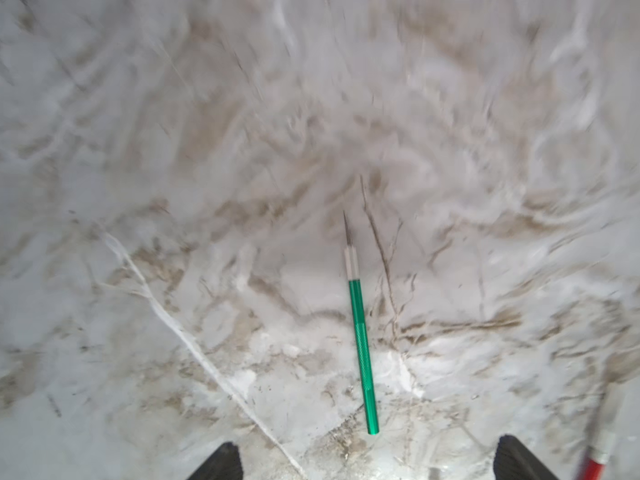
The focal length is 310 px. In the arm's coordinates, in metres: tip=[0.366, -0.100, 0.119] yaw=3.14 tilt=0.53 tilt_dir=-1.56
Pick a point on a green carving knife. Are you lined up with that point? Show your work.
Green carving knife: at (363, 339)
Where the gripper would land: (364, 376)
Offset right in the image: about 0.000 m
Offset up in the image: about 0.022 m
Image right, in the arm's axes = (cos(yaw), sin(yaw)) = (cos(3.14), sin(3.14)) = (-1.000, 0.002)
Image up, in the arm's axes = (-sin(yaw), cos(yaw)) = (-0.002, -1.000)
Move = offset right * image right + offset up * image up = 0.000 * (-1.000, 0.002) + 0.022 * (-0.002, -1.000) = (0.000, -0.022) m
Target = tip + move = (0.366, -0.100) + (0.000, -0.022) = (0.366, -0.122) m
Distance to move = sqrt(0.000^2 + (-0.022)^2) = 0.022 m
Lined up (within 0.02 m)? 0.022 >= 0.02, so no
